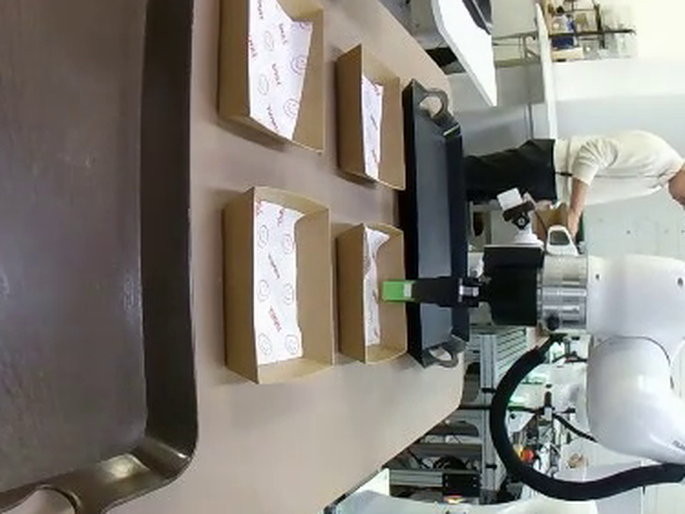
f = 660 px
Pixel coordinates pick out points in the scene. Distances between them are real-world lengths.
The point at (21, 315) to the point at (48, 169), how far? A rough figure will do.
About 8 cm apart.
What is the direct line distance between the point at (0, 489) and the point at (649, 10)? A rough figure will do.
I'd say 429 cm.
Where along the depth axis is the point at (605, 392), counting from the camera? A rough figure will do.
Maybe 61 cm.
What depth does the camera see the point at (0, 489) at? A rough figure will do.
Roughly 28 cm.
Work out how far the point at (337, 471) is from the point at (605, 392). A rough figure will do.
~29 cm
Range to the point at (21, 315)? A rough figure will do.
Estimated at 31 cm.
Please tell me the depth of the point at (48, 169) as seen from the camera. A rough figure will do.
Close to 33 cm.
